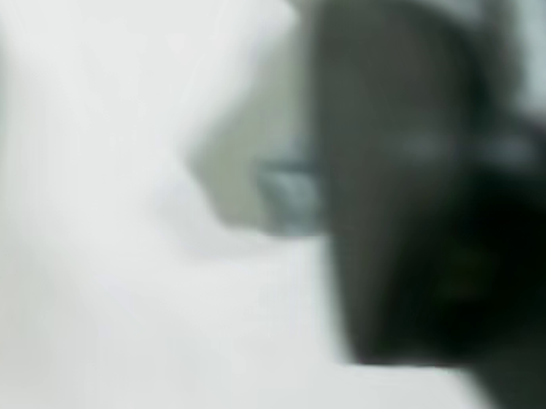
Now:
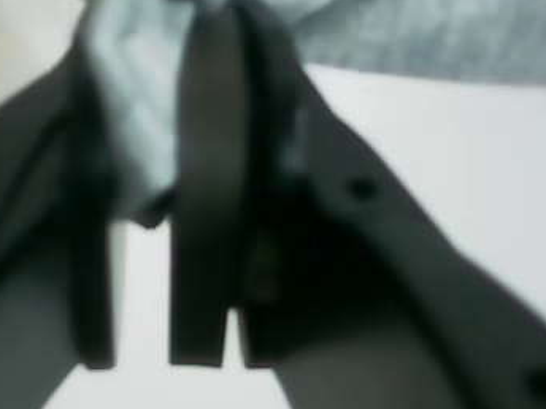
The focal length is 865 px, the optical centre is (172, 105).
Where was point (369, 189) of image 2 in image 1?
on the gripper
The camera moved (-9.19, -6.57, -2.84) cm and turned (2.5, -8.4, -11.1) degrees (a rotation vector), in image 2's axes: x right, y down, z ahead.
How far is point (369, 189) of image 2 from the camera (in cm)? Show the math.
Match in image 1: it moves with the camera, so can't triangulate
Depth ≈ 8.7 cm
